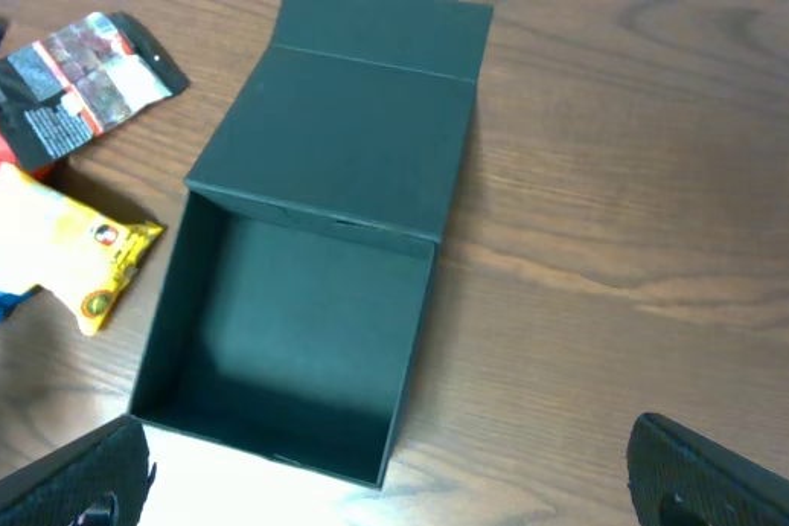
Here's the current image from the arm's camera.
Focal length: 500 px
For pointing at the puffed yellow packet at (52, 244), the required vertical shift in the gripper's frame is down.
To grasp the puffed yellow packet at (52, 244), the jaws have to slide left.
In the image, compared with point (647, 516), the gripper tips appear higher.
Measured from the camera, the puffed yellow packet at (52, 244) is 41.4 cm away.
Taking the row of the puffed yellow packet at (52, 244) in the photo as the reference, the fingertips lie below it.
